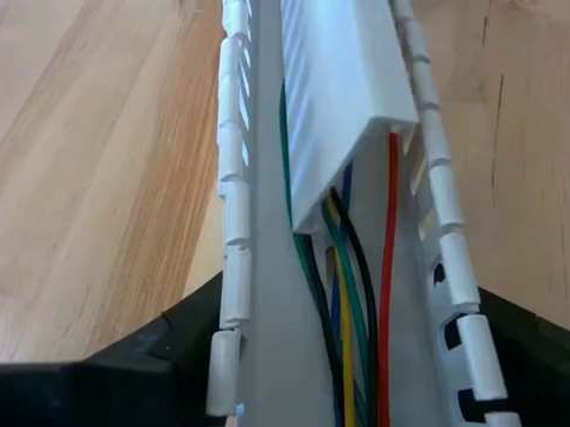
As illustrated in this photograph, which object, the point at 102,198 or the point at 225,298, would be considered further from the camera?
the point at 102,198

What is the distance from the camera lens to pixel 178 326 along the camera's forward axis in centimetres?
7.1

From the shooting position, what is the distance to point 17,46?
0.138 meters

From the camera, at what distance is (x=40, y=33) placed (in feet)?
0.456

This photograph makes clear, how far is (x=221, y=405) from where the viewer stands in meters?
0.071

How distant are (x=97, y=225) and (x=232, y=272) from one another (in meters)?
0.049

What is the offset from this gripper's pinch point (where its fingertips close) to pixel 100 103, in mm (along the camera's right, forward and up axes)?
(-74, 17, 55)

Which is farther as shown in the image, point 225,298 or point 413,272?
point 413,272

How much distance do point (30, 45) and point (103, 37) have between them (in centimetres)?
2.7

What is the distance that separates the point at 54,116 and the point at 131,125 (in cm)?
2.6

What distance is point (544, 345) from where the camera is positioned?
62 mm

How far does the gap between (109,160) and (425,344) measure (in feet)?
0.355

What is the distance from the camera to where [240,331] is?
7.9 centimetres

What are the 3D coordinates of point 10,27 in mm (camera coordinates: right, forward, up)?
(-99, 142, 67)

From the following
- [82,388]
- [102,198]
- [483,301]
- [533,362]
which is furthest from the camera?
[102,198]

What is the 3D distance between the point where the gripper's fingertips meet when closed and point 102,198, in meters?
0.072

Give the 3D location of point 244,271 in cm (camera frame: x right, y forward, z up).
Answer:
(-0.9, 8.6, -1.3)

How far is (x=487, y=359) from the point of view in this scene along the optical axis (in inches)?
2.77

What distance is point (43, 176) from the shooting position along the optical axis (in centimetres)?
11.8

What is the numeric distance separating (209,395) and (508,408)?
5.5 cm

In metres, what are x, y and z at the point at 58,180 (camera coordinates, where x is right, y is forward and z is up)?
(-0.067, 0.117, 0.010)

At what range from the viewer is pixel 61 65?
0.435 feet

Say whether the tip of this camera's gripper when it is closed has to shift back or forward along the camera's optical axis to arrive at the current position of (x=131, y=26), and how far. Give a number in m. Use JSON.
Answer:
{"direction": "forward", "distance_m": 0.027}

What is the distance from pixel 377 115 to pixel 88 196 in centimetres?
8.5

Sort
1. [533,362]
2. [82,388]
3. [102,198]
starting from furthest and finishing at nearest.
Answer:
[102,198] > [533,362] > [82,388]

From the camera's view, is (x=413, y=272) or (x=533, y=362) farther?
(x=413, y=272)

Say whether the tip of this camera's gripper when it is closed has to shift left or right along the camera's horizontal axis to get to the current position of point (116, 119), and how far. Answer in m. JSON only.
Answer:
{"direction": "left", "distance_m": 0.068}
